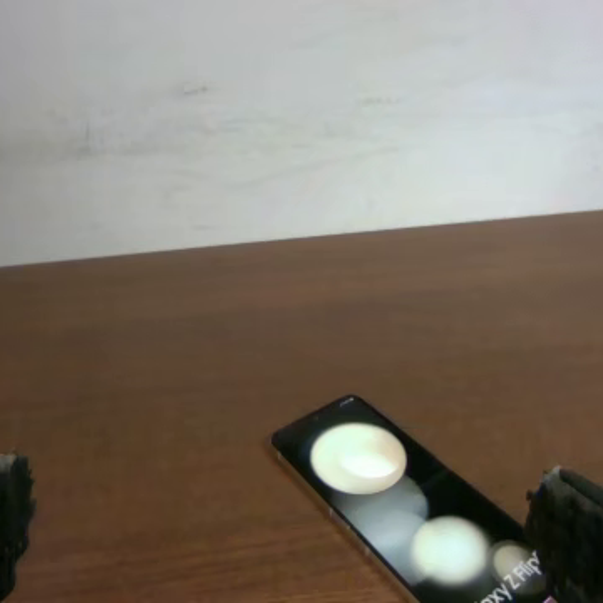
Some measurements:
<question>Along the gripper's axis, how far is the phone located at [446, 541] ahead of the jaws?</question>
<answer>11.8 centimetres</answer>
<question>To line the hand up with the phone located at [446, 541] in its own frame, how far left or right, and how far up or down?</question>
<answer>right by 7.7 centimetres / down by 15.3 centimetres</answer>
